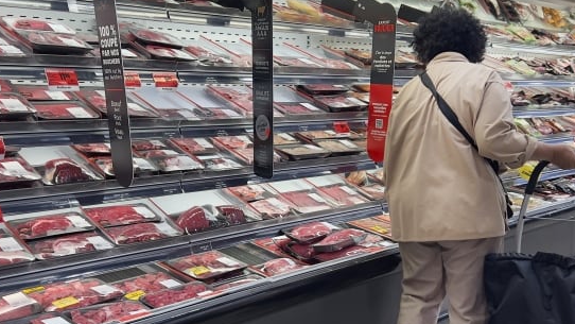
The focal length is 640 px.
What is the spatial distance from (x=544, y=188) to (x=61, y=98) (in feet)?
13.8

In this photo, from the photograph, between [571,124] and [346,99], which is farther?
[571,124]

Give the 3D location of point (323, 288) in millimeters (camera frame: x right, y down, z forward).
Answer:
(172, 610, 3091)

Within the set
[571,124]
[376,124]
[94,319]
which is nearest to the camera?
[94,319]

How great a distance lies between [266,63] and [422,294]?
1373mm

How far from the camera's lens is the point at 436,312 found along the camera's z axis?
3.15 metres

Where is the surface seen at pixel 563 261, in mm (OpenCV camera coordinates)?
(1094, 395, 2519)

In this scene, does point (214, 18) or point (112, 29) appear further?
point (214, 18)

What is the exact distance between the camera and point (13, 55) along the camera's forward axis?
104 inches

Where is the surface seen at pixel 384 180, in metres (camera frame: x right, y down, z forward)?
(0.49, 0.09, 3.22)

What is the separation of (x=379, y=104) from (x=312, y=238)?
3.31ft

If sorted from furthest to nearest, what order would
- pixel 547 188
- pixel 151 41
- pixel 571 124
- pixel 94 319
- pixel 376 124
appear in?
1. pixel 571 124
2. pixel 547 188
3. pixel 376 124
4. pixel 151 41
5. pixel 94 319

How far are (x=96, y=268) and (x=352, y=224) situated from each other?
1.65 m

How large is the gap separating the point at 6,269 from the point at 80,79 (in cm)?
112

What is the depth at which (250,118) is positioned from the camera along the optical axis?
353 centimetres

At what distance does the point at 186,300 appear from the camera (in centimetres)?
270

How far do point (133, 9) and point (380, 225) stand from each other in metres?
1.89

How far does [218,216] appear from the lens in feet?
11.0

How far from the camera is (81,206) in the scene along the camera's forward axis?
3134 mm

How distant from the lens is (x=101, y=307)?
8.48 feet

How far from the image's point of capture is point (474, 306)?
2.99 meters

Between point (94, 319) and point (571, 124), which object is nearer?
point (94, 319)

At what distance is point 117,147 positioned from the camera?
2.75m
